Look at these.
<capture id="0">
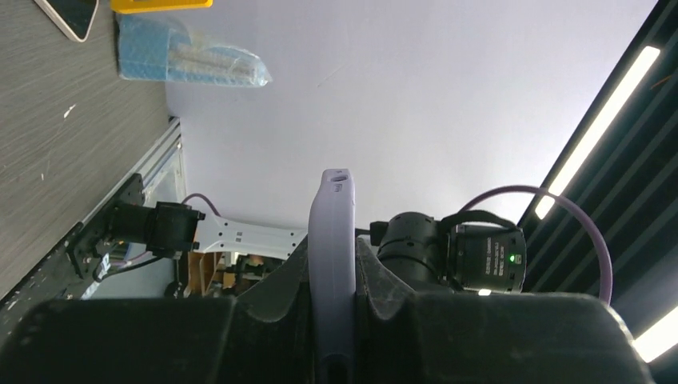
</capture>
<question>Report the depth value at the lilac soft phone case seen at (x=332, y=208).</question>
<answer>It's about 102 millimeters away.</answer>
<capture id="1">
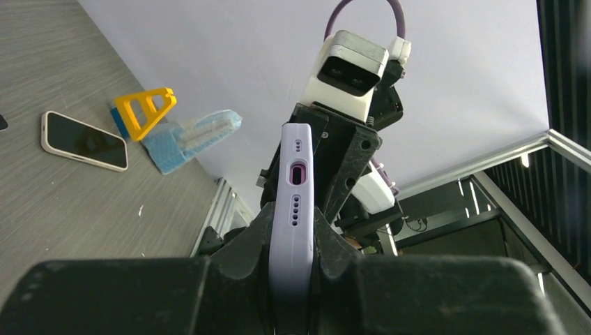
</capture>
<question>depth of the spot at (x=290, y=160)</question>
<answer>The depth is 113 millimeters.</answer>
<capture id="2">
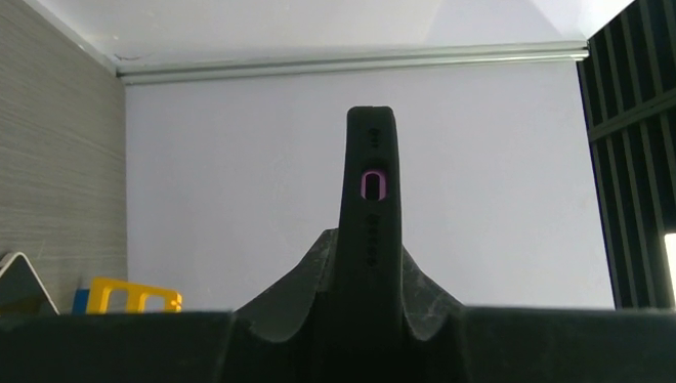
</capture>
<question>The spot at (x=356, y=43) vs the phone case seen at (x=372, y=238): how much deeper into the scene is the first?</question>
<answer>The gap is 756 millimeters.</answer>
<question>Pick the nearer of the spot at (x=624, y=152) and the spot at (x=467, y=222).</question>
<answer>Looks like the spot at (x=467, y=222).</answer>
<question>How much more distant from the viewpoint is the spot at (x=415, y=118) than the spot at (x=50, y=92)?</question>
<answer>Something like 269 millimeters.</answer>
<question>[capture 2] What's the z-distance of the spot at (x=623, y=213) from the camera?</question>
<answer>It's 2525 millimeters away.</answer>
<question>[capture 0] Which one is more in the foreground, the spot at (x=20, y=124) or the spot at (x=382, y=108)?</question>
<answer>The spot at (x=20, y=124) is nearer the lens.</answer>
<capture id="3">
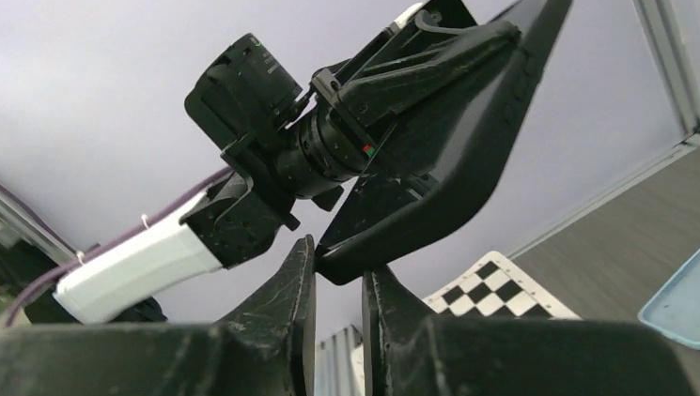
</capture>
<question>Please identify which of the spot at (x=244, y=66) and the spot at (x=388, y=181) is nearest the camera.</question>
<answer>Looks like the spot at (x=388, y=181).</answer>
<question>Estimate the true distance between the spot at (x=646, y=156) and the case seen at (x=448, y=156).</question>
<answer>818 millimeters or so.</answer>
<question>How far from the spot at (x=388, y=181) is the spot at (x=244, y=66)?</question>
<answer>approx 175 millimeters</answer>
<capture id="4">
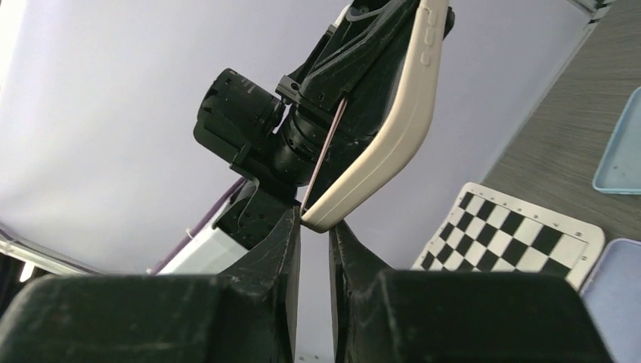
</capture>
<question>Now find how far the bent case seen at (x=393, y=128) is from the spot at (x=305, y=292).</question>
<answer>About 769 millimeters.</answer>
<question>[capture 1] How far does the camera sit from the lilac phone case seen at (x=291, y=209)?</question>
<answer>I'd estimate 97 millimeters.</answer>
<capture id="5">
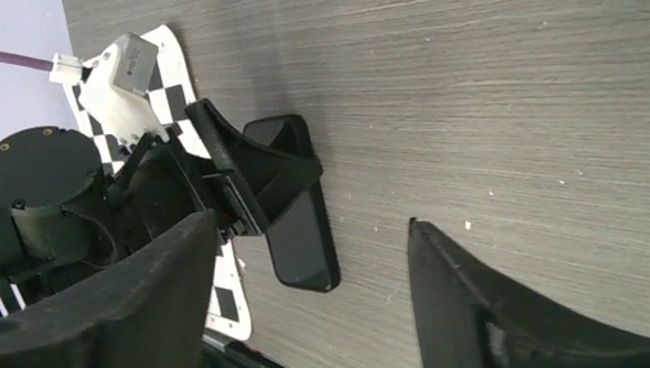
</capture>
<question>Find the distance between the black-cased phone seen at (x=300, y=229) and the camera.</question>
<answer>469 millimeters or so.</answer>
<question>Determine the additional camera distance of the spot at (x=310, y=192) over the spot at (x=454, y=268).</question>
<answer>by 342 millimeters</answer>
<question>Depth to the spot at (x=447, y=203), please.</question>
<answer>That's 367 millimeters.</answer>
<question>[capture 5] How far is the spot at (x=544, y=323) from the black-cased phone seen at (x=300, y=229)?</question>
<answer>Somewhere around 395 millimeters.</answer>
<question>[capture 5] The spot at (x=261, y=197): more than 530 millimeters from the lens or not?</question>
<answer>No</answer>
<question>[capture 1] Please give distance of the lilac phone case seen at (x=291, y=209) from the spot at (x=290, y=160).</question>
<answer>About 23 millimeters, straight-line.</answer>
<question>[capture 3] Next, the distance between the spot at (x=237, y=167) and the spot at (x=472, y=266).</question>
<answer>Around 576 millimeters, point to point.</answer>
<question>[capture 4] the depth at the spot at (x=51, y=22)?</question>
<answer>Looks like 606 millimeters.</answer>
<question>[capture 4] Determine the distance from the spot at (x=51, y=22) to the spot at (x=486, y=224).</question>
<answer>About 880 millimeters apart.</answer>
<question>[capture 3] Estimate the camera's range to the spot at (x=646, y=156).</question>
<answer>About 741 millimeters from the camera.</answer>
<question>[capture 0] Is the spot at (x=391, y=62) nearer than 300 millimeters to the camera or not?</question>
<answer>No</answer>
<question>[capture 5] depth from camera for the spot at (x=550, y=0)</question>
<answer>Its depth is about 285 millimeters.</answer>
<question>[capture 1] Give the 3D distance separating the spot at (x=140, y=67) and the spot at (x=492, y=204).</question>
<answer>roughly 5181 millimeters</answer>
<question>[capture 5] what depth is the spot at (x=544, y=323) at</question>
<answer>Looks like 79 millimeters.</answer>
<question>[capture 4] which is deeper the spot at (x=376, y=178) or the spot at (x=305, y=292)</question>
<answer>The spot at (x=305, y=292) sits farther back.</answer>
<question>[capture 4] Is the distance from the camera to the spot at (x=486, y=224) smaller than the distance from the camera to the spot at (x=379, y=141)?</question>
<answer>No</answer>
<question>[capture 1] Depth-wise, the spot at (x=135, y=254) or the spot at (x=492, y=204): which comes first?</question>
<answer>Going with the spot at (x=135, y=254).</answer>
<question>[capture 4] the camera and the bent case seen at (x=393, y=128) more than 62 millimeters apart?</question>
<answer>Yes</answer>
